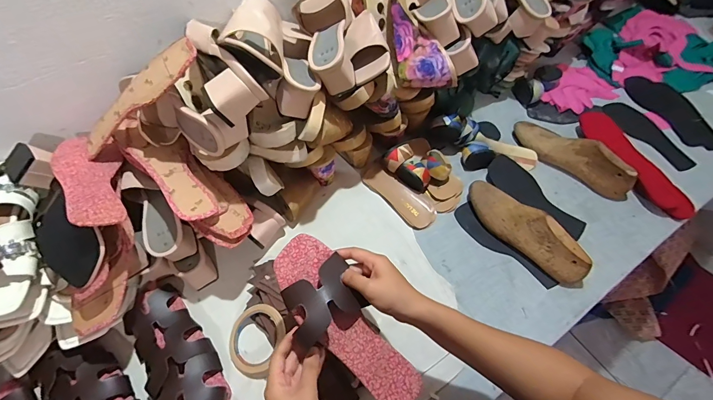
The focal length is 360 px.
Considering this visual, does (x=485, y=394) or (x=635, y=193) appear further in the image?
(x=635, y=193)

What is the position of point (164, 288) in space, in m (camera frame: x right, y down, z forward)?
(-0.330, 0.152, 0.611)

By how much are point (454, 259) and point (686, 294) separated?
51.52 inches

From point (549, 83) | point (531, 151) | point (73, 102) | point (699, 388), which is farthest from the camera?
point (699, 388)

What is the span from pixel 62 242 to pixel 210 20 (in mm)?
392

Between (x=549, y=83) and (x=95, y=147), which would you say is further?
(x=549, y=83)

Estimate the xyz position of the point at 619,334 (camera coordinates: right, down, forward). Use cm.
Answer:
(96.1, 49.3, 129.6)

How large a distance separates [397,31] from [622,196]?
0.533m

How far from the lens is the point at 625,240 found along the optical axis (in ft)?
2.146

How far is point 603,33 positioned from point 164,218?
3.712 feet

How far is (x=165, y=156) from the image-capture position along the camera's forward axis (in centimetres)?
54.9

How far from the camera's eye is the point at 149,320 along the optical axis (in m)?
0.560

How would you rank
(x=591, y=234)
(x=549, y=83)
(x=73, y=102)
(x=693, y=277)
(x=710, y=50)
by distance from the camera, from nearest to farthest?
(x=73, y=102) < (x=591, y=234) < (x=549, y=83) < (x=710, y=50) < (x=693, y=277)

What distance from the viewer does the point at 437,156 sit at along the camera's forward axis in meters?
0.711

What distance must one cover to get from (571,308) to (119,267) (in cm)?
69.6

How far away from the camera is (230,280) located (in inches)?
25.05

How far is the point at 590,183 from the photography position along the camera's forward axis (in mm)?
710

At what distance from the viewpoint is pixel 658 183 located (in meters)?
0.690

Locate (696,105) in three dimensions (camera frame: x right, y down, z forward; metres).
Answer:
(0.795, -0.221, 0.830)

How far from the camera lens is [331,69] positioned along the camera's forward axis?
20.22 inches

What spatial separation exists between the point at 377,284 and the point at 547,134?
56.1 cm

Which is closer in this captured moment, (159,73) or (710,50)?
(159,73)

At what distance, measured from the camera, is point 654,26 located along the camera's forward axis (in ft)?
3.186
